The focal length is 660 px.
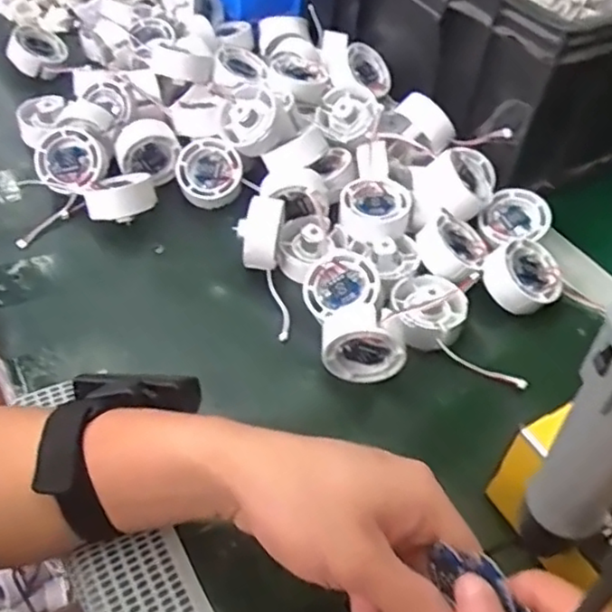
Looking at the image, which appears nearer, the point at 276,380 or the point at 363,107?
the point at 276,380

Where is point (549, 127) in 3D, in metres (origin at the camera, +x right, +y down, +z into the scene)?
(0.198, -0.146, 0.538)

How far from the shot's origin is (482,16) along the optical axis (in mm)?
512

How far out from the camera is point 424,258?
514mm

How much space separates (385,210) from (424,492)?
271 millimetres

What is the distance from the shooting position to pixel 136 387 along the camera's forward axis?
369 millimetres

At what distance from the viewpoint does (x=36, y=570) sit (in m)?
0.90

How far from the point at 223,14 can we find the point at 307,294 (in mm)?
430

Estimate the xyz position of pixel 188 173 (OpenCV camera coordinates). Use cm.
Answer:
(-10.0, -11.3, 55.2)

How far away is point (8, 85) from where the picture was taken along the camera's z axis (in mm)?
765

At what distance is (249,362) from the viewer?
0.47 metres

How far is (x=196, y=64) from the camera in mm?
593

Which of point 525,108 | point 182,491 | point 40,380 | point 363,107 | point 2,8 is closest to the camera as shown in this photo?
point 182,491

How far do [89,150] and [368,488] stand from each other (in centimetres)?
38.2

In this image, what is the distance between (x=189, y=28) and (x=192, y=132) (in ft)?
0.65

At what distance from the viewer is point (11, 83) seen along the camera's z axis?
0.76 meters

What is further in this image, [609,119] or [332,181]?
[609,119]

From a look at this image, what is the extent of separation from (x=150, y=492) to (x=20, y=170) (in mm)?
374

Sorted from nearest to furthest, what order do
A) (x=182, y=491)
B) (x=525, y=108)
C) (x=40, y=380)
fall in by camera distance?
(x=182, y=491) → (x=40, y=380) → (x=525, y=108)

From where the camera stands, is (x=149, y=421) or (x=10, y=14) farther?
(x=10, y=14)

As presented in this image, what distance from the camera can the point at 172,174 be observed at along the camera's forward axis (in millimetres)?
573

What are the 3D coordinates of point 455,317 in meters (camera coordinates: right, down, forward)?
(0.107, 0.008, 0.474)

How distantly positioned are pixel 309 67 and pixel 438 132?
0.471ft
